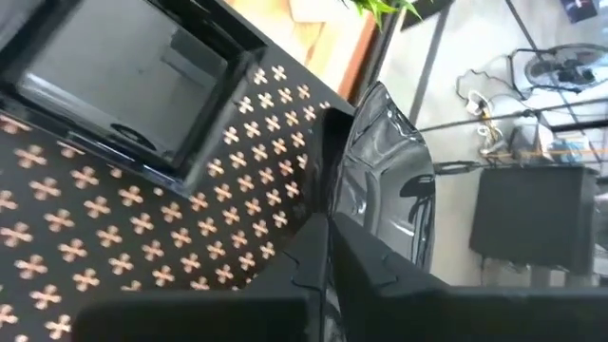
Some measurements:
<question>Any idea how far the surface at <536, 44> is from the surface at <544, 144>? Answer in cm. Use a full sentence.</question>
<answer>Taking depth into account, the surface at <536, 44> and the surface at <544, 144> are 103.2 centimetres apart.</answer>
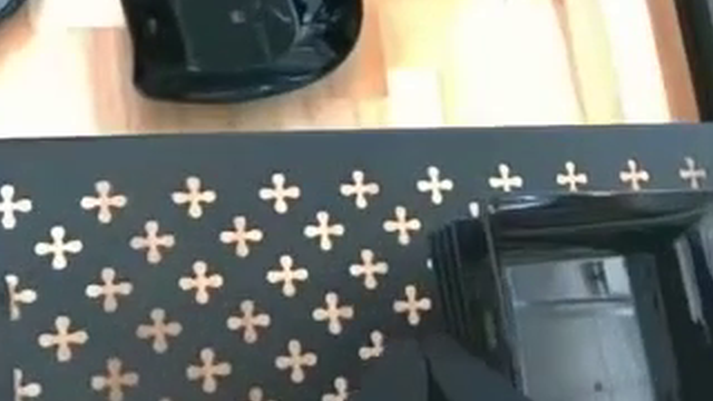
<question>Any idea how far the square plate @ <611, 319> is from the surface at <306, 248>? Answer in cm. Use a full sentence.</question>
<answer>Taking depth into account, the square plate @ <611, 319> and the surface at <306, 248> are 6.1 centimetres apart.</answer>
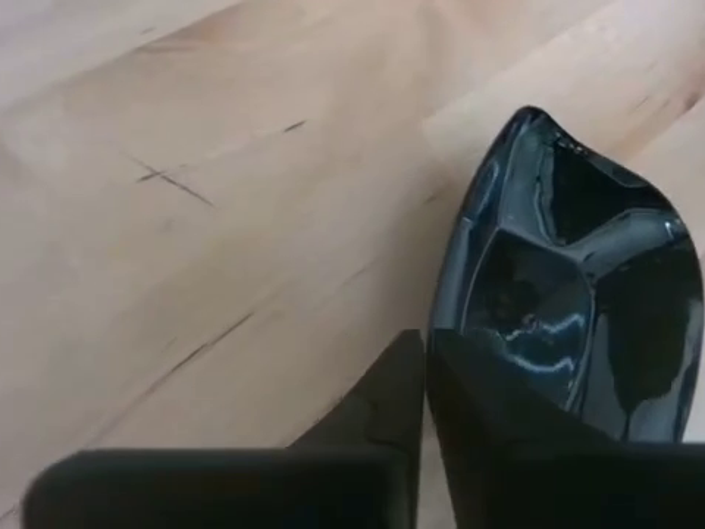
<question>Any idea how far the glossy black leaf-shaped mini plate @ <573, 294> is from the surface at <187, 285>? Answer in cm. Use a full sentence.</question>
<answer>Taking depth into account, the glossy black leaf-shaped mini plate @ <573, 294> and the surface at <187, 285> are 9.3 centimetres apart.</answer>
